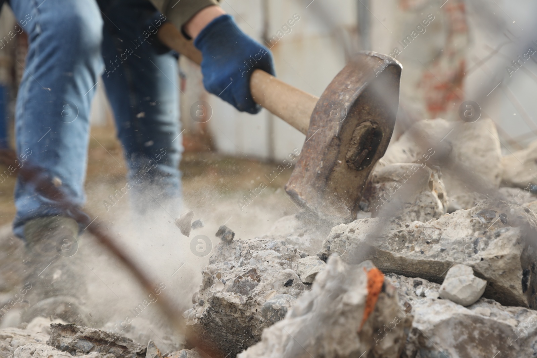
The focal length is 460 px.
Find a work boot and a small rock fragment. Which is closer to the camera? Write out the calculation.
Work boot: pixel (54, 270), depth ≈ 79.7 cm
Small rock fragment: pixel (461, 285), depth ≈ 48.8 cm
Depths: 48.8 < 79.7
Closer to the camera: small rock fragment
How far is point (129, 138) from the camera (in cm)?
113.3
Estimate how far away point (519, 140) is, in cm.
110.3
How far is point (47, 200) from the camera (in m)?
0.822
